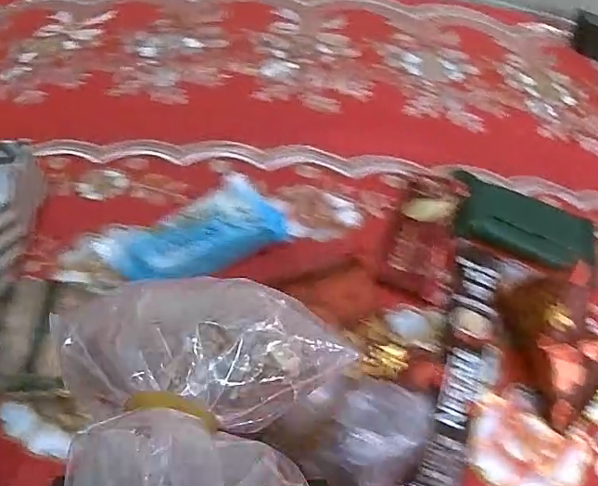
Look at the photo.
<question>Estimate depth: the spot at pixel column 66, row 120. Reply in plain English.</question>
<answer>The spot at pixel column 66, row 120 appears at a camera distance of 35.7 centimetres.</answer>
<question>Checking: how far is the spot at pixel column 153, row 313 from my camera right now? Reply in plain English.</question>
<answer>The depth of the spot at pixel column 153, row 313 is 12.1 centimetres.</answer>
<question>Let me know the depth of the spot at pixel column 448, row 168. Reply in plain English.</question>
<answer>By my estimate, the spot at pixel column 448, row 168 is 34.8 centimetres from the camera.</answer>
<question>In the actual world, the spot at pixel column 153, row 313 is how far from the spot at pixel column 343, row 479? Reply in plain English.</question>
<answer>Between the spot at pixel column 153, row 313 and the spot at pixel column 343, row 479, the distance is 9.9 centimetres.</answer>
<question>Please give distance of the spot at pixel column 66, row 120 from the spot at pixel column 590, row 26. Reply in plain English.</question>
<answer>From the spot at pixel column 66, row 120 to the spot at pixel column 590, row 26 it is 48.8 centimetres.</answer>
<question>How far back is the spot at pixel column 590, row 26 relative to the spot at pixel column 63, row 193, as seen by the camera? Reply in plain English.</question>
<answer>Relative to the spot at pixel column 63, row 193, the spot at pixel column 590, row 26 is further back by 18.6 centimetres.</answer>
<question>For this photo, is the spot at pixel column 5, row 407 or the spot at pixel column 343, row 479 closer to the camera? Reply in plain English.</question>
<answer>Measured from the camera, the closer of the spot at pixel column 5, row 407 and the spot at pixel column 343, row 479 is the spot at pixel column 343, row 479.</answer>
